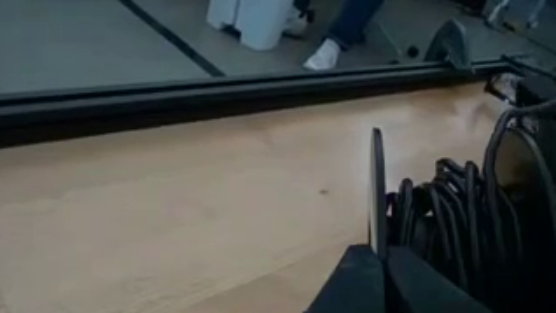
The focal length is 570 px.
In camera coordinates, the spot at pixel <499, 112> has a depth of 56 cm.
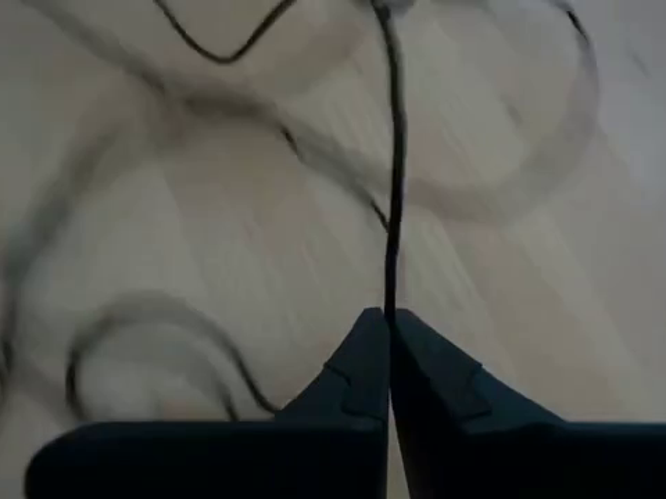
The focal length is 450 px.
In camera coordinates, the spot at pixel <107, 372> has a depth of 14 cm.
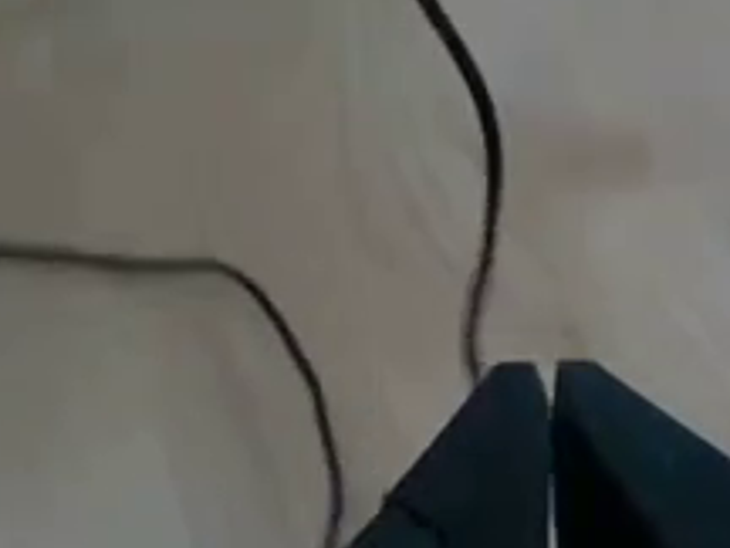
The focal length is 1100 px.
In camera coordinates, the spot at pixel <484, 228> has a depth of 25 cm.
